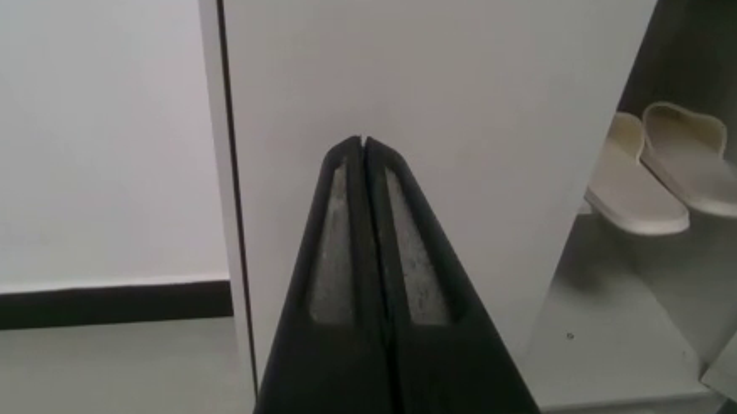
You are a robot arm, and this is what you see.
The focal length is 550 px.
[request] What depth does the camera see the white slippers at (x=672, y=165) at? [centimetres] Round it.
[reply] 47
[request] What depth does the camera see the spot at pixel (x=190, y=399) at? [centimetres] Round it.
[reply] 62
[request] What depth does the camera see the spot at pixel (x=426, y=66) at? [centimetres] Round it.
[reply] 27
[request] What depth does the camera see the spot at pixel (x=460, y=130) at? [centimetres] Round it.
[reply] 30
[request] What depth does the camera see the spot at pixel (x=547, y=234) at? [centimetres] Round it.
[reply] 37
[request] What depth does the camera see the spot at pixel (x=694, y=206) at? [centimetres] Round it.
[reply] 44
